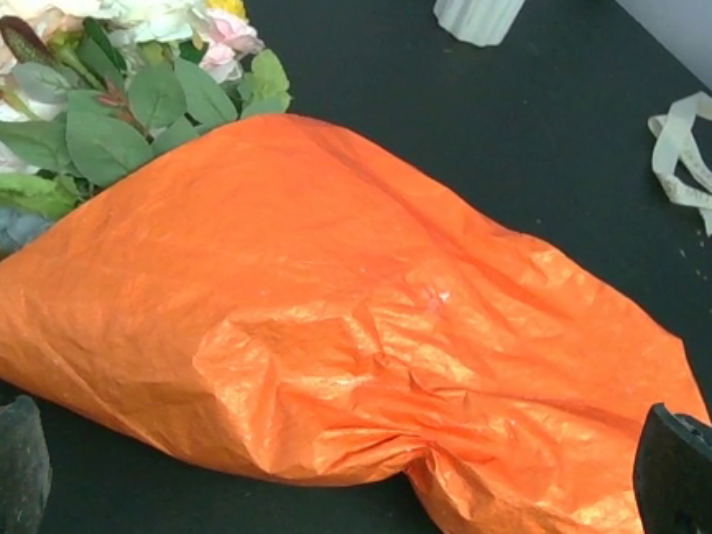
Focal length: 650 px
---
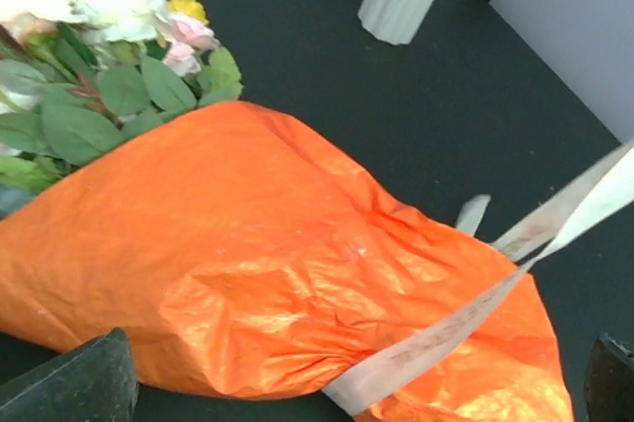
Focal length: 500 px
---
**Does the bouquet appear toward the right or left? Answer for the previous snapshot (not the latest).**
left

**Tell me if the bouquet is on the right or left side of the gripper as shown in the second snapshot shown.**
left

